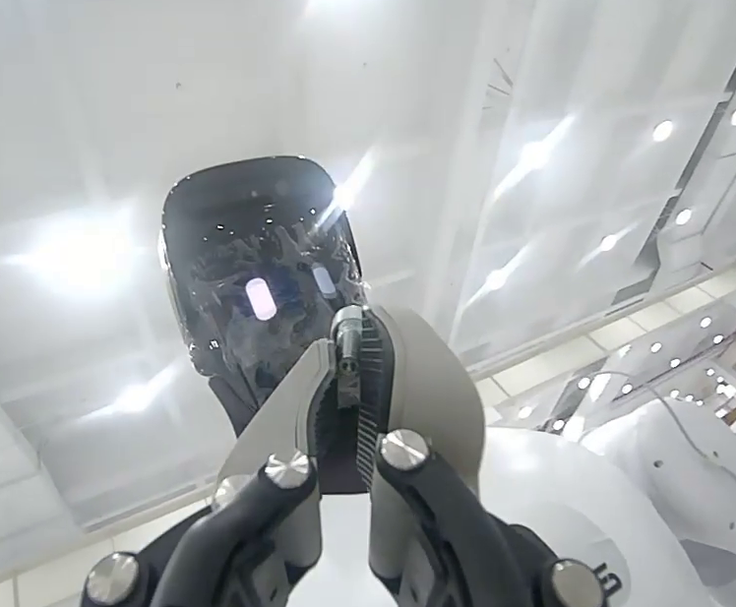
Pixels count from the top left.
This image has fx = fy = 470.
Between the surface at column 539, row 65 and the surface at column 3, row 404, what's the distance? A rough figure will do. Straight line: 604cm.
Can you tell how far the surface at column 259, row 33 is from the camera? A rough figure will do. I'd estimate 385cm.
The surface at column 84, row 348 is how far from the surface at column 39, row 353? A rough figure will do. About 41cm.
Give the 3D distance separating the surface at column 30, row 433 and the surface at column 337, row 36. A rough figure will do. roughly 475cm
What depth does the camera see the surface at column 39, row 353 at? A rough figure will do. It's about 405cm away.
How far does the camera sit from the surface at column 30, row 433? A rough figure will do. Looks like 438cm.
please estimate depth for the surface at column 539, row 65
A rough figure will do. About 459cm.
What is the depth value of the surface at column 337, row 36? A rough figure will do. Somewhere near 404cm.
